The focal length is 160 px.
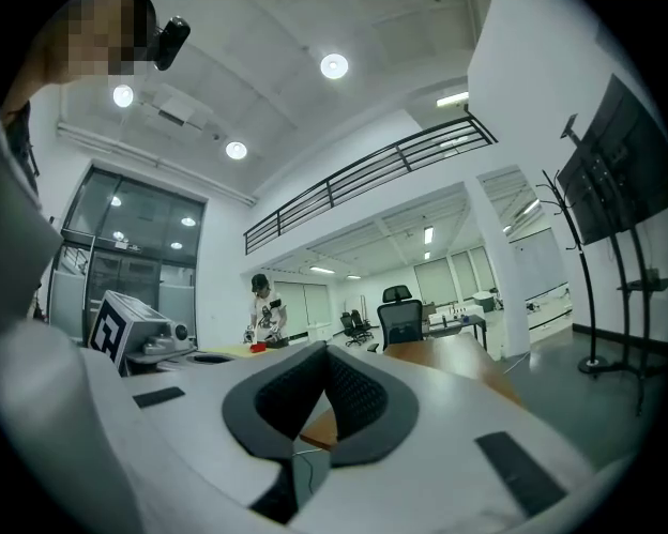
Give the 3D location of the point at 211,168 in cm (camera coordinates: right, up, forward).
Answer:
(-364.3, 295.4, 366.1)

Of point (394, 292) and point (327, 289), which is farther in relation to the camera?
point (327, 289)

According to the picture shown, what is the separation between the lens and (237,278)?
4227mm

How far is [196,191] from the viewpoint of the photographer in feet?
11.457

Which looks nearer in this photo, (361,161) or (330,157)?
(361,161)

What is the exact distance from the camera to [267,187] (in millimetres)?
4508

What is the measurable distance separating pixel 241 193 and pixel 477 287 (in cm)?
903.7

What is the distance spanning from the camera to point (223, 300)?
12.327 feet

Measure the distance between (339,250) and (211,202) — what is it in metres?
4.040

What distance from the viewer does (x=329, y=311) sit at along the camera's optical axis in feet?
23.582

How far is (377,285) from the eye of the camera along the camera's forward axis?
6414 mm

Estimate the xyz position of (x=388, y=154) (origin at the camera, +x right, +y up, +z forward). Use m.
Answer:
(0.996, 2.045, 2.529)

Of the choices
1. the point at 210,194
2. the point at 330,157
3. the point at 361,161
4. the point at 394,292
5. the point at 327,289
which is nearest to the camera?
the point at 394,292

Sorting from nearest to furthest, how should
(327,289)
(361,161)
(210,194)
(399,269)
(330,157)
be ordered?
1. (361,161)
2. (330,157)
3. (210,194)
4. (399,269)
5. (327,289)

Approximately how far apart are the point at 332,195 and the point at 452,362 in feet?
10.194

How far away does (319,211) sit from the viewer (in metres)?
3.185

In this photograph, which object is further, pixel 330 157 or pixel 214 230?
pixel 214 230

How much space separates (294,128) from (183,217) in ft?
12.729

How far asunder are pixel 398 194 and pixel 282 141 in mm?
3808

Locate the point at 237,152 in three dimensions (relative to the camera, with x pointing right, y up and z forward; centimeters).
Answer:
(-233.2, 278.8, 306.5)

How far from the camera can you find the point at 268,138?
351.4 centimetres

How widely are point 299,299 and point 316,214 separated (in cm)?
407.4

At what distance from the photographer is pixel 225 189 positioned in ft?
13.335
